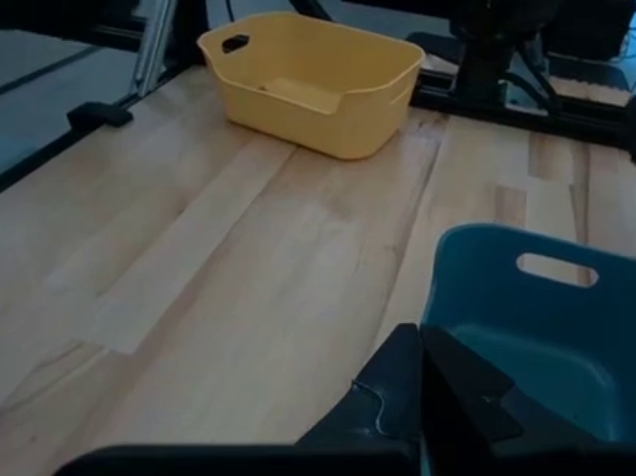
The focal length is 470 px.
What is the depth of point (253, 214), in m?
0.392
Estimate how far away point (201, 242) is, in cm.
36.2
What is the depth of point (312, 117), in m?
0.437
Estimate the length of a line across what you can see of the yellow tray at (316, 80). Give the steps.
Physical span ~ 20.5 cm
Edges: (206, 56), (406, 108)
Apparent span = sqrt((406 - 206)**2 + (108 - 56)**2) = 207 px
